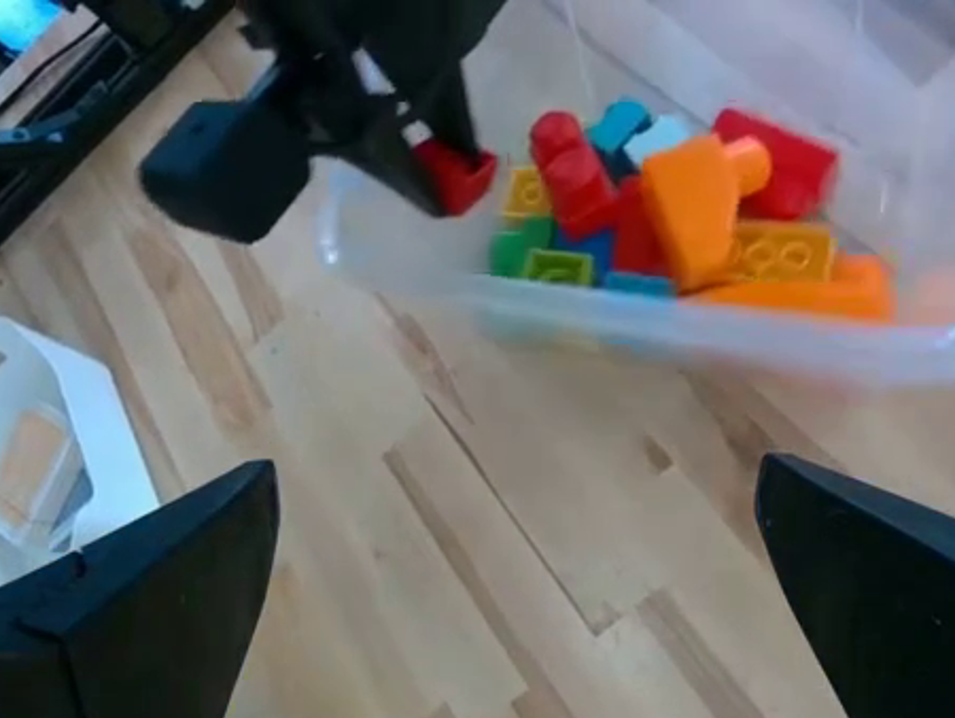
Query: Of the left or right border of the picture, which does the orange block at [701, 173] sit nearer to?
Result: Right.
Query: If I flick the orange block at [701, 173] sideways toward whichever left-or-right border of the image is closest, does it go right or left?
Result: Right.
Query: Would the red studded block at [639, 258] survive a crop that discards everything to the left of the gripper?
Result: Yes.
